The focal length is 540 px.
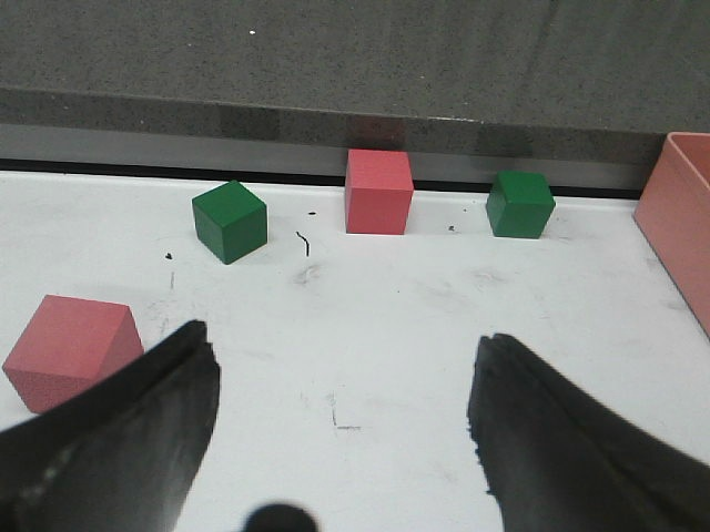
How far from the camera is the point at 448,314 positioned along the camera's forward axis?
0.485m

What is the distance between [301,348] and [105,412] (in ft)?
1.222

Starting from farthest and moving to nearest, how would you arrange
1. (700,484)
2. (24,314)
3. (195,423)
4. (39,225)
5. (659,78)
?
(659,78)
(39,225)
(24,314)
(195,423)
(700,484)

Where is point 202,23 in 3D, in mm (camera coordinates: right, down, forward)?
(-174, -247, 622)

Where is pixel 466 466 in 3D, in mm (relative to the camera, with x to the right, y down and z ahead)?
(78, 160, 389)

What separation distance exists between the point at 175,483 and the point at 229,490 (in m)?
0.294

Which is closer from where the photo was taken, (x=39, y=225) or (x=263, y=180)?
(x=39, y=225)

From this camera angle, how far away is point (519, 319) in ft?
1.603

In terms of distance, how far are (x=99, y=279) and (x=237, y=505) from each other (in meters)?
0.232

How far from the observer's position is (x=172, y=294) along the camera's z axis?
0.470 m

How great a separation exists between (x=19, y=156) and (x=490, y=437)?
59.9cm

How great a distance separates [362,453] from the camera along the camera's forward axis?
0.386m

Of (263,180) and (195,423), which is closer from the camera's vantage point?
(195,423)

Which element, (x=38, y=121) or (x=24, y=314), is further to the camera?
(x=38, y=121)

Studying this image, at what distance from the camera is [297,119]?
53.0cm

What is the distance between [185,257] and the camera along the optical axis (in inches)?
19.71

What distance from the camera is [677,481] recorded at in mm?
65

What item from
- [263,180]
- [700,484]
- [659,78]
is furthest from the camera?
[659,78]

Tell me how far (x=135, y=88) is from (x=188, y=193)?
11.1 centimetres

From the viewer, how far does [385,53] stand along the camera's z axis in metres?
0.618

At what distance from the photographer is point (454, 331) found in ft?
1.549

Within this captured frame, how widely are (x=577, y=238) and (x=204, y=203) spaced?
37.8 centimetres

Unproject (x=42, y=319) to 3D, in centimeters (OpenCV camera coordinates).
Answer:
(-21.2, 5.3, 37.1)
